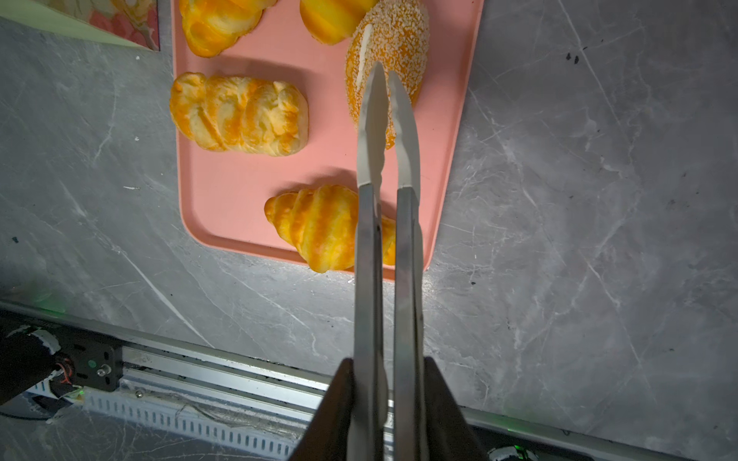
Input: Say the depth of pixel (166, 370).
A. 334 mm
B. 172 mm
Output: A
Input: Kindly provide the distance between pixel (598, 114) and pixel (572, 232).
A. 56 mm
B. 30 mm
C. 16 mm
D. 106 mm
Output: D
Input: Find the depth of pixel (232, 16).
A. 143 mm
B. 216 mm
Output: B
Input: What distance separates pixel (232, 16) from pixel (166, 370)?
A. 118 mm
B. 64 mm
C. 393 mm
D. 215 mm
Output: C
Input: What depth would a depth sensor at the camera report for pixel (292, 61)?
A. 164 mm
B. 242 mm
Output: B
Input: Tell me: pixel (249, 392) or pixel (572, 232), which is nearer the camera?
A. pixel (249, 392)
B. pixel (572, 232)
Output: B
